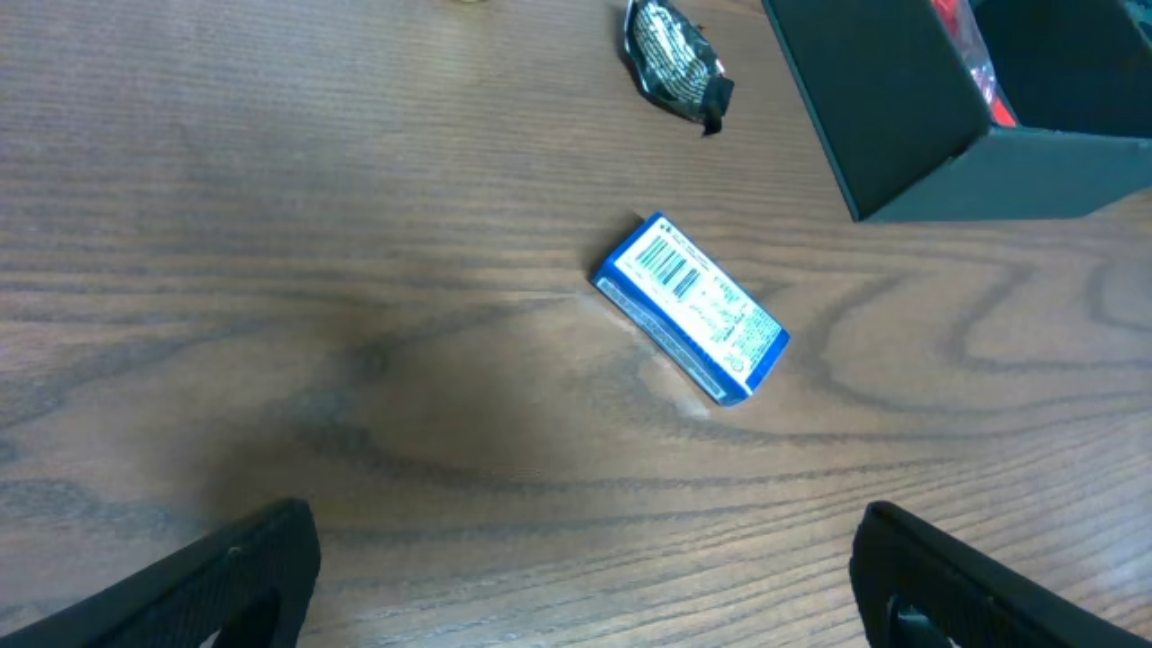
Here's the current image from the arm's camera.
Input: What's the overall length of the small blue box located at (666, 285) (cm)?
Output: Looks like 7.5 cm.
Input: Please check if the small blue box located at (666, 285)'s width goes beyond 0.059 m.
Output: no
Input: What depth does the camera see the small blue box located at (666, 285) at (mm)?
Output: Approximately 227 mm.
